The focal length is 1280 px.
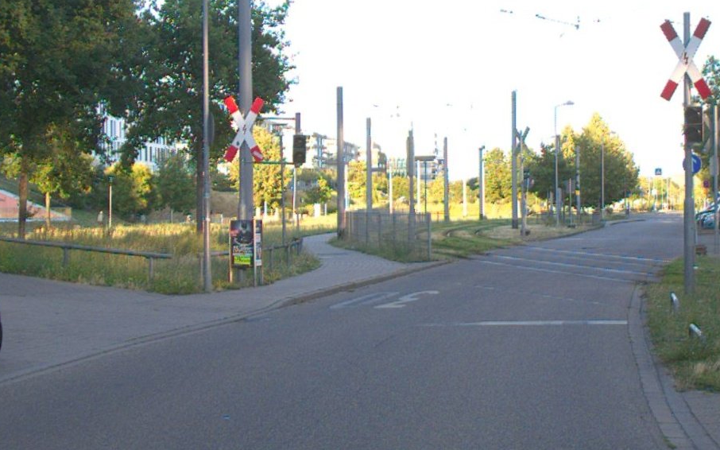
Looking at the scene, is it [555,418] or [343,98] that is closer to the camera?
[555,418]

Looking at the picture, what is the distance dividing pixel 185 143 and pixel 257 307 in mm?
23847

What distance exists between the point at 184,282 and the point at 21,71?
9.46 meters

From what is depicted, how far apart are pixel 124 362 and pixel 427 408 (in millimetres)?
5086

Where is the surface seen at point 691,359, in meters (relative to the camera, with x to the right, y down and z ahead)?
(3.18, 1.23, 12.27)

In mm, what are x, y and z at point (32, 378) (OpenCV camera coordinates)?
(-3237, 1453, 12805)

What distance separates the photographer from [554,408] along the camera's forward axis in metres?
10.3

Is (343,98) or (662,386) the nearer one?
(662,386)

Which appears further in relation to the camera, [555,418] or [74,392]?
[74,392]

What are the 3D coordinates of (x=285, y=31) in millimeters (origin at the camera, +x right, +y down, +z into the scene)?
(-2752, -6866, 47620)

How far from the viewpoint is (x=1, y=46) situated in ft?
106

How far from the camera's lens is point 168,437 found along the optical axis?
914 cm

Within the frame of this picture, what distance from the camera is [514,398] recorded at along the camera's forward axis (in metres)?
10.9

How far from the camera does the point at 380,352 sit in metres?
14.7

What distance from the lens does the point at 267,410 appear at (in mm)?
10497

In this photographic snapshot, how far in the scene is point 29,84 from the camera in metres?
35.4

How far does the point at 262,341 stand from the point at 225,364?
9.08 feet

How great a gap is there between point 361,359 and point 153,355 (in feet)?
8.70

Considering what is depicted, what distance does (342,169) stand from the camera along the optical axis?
55.4 metres

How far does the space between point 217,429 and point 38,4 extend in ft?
81.6

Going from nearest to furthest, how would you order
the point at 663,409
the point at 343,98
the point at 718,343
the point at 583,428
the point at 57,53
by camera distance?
the point at 583,428
the point at 663,409
the point at 718,343
the point at 57,53
the point at 343,98

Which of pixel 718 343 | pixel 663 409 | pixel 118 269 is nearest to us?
pixel 663 409

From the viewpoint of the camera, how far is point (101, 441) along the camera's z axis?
913 centimetres
